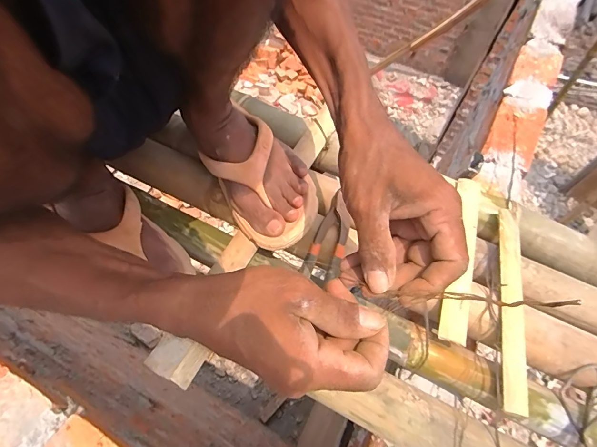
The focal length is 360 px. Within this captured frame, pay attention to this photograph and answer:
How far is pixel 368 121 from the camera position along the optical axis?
0.254 metres

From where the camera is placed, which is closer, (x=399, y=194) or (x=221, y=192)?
(x=399, y=194)

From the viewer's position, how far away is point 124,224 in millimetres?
405

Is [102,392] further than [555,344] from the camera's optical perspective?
Yes

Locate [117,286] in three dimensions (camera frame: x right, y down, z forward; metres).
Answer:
(-0.125, 0.043, 0.244)

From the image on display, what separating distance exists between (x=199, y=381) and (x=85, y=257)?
210.0 cm

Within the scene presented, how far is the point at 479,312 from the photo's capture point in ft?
1.317

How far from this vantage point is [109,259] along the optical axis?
0.868ft

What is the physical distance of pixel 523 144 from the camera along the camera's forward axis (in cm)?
60.1

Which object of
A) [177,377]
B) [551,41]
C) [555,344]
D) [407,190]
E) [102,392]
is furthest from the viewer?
[551,41]

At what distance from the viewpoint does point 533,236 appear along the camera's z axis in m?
0.466

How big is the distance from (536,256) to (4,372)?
707mm

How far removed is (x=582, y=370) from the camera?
1.241 feet

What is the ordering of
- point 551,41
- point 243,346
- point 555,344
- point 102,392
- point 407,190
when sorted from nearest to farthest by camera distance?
1. point 243,346
2. point 407,190
3. point 555,344
4. point 102,392
5. point 551,41

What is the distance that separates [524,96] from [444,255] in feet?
1.921

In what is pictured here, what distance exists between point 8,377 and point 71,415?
0.100 meters

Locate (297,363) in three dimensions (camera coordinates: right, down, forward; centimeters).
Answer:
(0.0, 8.0, 20.4)

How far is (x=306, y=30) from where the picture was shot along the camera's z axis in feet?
0.995

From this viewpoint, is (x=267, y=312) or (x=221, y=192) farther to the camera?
(x=221, y=192)

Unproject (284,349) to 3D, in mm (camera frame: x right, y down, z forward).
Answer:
(-8, 73, 206)

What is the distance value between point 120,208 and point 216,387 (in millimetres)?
1972

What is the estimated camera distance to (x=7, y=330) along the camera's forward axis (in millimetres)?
674

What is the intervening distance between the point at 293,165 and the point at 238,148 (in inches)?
2.81
